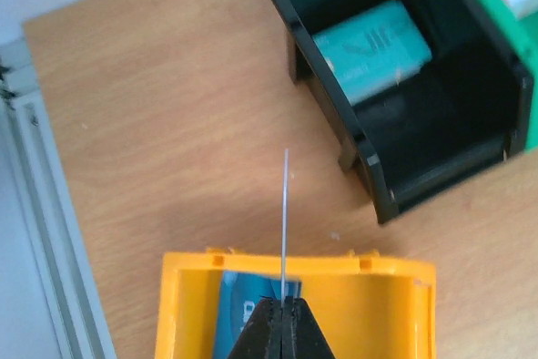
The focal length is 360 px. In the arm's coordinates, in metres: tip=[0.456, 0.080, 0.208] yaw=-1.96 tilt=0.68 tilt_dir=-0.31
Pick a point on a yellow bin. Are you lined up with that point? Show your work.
Yellow bin: pixel (382, 341)
Spot straight below the gripper: (298, 288)
Error right in the picture ~ 0.063 m
Error up in the picture ~ -0.039 m
Picture right, in the arm's axes = (cos(yaw), sin(yaw)) = (cos(-1.96), sin(-1.96)) = (-0.379, -0.925)
Picture up, in the arm's axes = (-sin(yaw), cos(yaw)) = (0.925, -0.379)
Move = error right * picture right + error up * picture up = 0.063 * (-0.379, -0.925) + (-0.039) * (0.925, -0.379) = (-0.060, -0.043) m
New position = tip + move = (0.456, 0.080) + (-0.060, -0.043) = (0.396, 0.037) m
Distance to move = sqrt((-0.060)**2 + (-0.043)**2) = 0.074 m
Lined up (within 0.02 m)? 0.074 >= 0.02, so no
